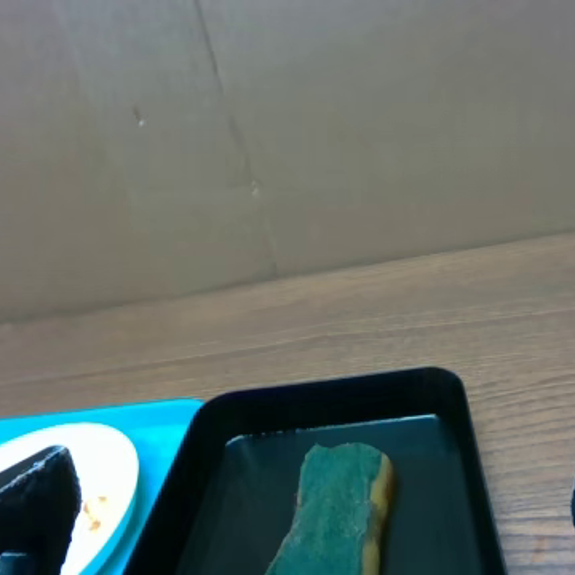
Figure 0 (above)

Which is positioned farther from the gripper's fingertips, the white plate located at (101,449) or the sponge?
white plate

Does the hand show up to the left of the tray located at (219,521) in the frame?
No

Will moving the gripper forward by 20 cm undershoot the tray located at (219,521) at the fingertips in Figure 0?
No

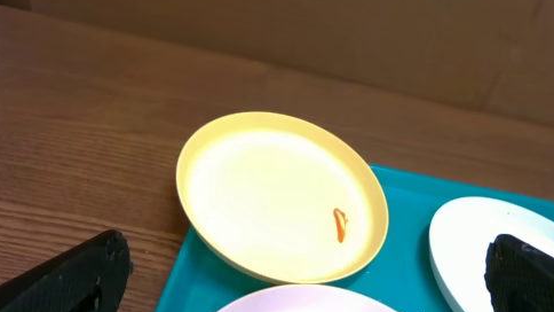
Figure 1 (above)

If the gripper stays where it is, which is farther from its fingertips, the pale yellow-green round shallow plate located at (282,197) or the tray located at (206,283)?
pale yellow-green round shallow plate

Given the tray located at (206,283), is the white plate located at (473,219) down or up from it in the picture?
up

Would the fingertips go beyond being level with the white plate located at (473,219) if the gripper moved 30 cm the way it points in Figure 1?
Yes

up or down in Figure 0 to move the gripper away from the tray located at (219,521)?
up

